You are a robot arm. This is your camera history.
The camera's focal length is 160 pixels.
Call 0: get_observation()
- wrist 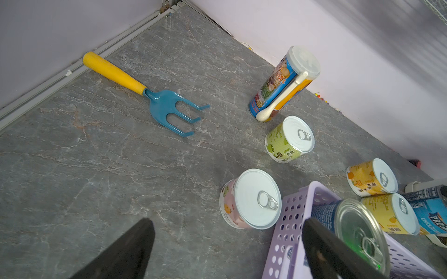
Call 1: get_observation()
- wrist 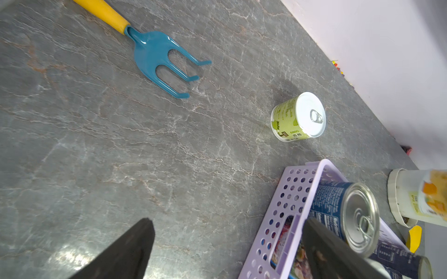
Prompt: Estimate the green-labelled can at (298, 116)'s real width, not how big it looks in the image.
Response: 6.9 cm.

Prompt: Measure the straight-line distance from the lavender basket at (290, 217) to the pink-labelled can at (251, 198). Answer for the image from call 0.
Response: 9.0 cm.

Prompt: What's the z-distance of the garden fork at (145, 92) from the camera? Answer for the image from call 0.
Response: 27.9 cm.

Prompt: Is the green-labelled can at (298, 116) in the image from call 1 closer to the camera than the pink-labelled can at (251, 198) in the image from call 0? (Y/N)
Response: N.

